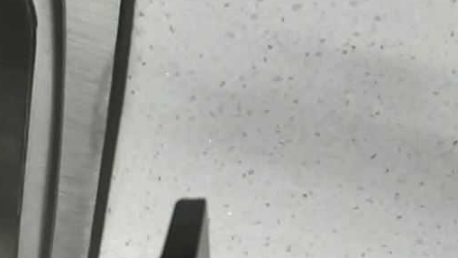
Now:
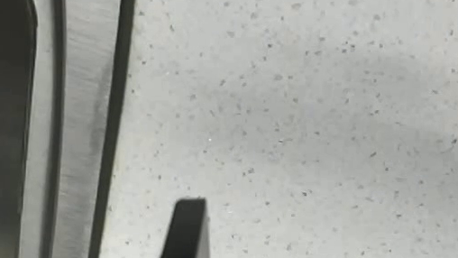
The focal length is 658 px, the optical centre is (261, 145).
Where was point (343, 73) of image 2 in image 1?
[343, 74]
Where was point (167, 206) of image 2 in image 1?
[166, 207]
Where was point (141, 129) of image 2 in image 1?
[141, 130]
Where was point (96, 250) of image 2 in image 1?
[96, 251]
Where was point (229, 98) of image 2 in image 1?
[229, 99]
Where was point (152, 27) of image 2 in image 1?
[152, 28]
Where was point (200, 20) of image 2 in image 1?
[200, 21]
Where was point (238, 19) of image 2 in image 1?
[238, 20]
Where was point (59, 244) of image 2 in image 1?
[59, 245]
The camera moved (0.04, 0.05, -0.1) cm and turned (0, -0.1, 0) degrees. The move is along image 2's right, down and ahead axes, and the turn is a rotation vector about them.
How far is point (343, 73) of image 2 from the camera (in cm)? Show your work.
Match in image 1: (343, 74)
Lens distortion: small
Corrected for the turn = (343, 74) rotated by (0, 0.1, 0) degrees = (344, 74)
Disparity in x = 344 - 343 = 1 px, too small to triangulate
Estimated depth ~ 31.5 cm
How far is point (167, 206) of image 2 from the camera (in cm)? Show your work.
Match in image 1: (166, 207)
Lens distortion: small
Corrected for the turn = (166, 207) rotated by (0, 0.1, 0) degrees = (167, 207)
Disparity in y = 207 - 206 = 1 px, too small to triangulate
Estimated depth ~ 36.9 cm
